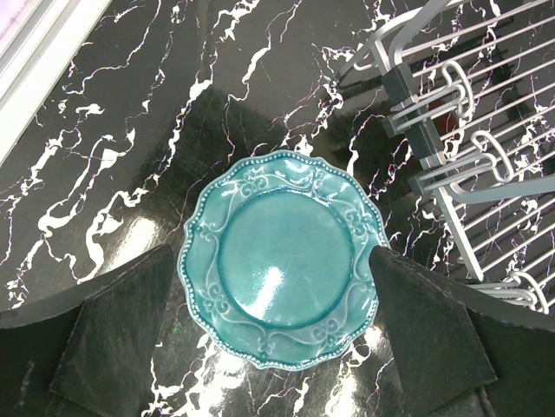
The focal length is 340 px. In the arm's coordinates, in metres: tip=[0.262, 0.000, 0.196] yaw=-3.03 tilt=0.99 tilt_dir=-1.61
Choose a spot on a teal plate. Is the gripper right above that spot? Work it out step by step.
Teal plate: at (284, 230)
Where the gripper would land: (232, 251)
Error right in the image ≈ 0.051 m
Error up in the image ≈ 0.021 m
Image right, in the arm's axes = (cos(yaw), sin(yaw)) = (cos(-3.03), sin(-3.03)) = (-0.994, -0.111)
Image up, in the arm's axes = (-sin(yaw), cos(yaw)) = (0.111, -0.994)
Move = error right × image right + error up × image up = 0.051 × (-0.994, -0.111) + 0.021 × (0.111, -0.994) = (-0.048, -0.027) m
Goal = tip + move = (0.262, 0.000) + (-0.048, -0.027) = (0.214, -0.027) m
Length of the move = √((-0.048)² + (-0.027)²) = 0.055 m
Lined up (within 0.02 m)? 0.055 ≥ 0.02, so no
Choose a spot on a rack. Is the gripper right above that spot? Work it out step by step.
Rack: at (498, 116)
Where the gripper would land: (232, 251)
Error right in the image ≈ 0.326 m
Error up in the image ≈ 0.172 m
Image right, in the arm's axes = (cos(yaw), sin(yaw)) = (cos(-3.03), sin(-3.03)) = (-0.994, -0.111)
Image up, in the arm's axes = (-sin(yaw), cos(yaw)) = (0.111, -0.994)
Move = error right × image right + error up × image up = 0.326 × (-0.994, -0.111) + 0.172 × (0.111, -0.994) = (-0.305, -0.207) m
Goal = tip + move = (0.262, 0.000) + (-0.305, -0.207) = (-0.043, -0.207) m
Length of the move = √((-0.305)² + (-0.207)²) = 0.369 m
Lined up (within 0.02 m)? 0.369 ≥ 0.02, so no
